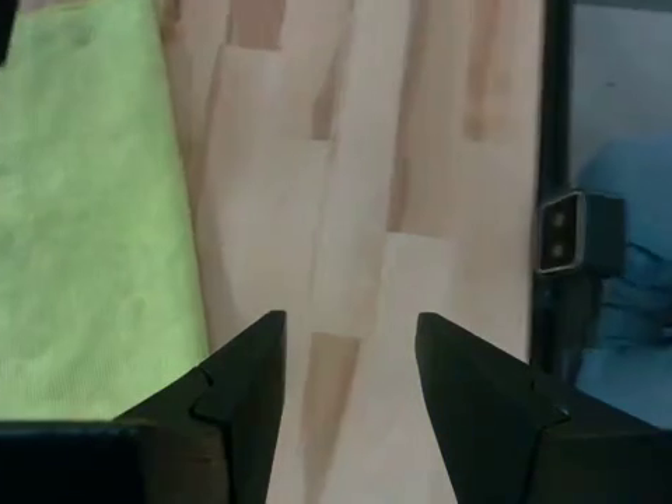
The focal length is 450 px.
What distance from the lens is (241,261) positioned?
0.293 m

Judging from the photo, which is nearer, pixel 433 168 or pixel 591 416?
pixel 591 416

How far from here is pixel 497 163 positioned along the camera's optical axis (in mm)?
311

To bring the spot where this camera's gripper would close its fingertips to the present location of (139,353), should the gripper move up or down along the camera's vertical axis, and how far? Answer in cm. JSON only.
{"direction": "down", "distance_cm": 4.4}

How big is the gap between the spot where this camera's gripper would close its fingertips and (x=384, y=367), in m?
0.182

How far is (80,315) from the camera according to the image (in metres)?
0.284

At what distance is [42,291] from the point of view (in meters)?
0.286

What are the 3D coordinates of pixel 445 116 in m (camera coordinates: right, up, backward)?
(0.075, 0.093, -0.316)

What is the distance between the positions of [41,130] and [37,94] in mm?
29

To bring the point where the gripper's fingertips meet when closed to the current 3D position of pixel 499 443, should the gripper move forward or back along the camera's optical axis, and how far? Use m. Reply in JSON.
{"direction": "back", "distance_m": 0.040}

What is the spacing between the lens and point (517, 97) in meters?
0.320

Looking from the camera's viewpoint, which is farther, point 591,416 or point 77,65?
point 77,65

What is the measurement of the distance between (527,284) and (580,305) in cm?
3.8

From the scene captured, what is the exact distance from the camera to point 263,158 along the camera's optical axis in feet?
1.006

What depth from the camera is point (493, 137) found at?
314mm

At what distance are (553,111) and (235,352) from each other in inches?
12.33

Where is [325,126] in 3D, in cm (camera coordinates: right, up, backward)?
(-0.7, 8.6, -31.2)

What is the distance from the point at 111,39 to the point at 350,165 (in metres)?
0.197

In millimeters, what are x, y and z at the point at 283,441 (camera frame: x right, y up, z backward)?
(-32, -115, -273)

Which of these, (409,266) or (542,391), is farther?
(409,266)

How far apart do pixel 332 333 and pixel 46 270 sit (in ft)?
0.628

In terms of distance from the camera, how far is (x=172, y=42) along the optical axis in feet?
1.057

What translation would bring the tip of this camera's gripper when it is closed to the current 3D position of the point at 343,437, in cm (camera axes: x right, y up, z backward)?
(-0.1, -9.3, -16.5)

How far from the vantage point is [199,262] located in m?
0.293

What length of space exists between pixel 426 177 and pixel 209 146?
149 mm
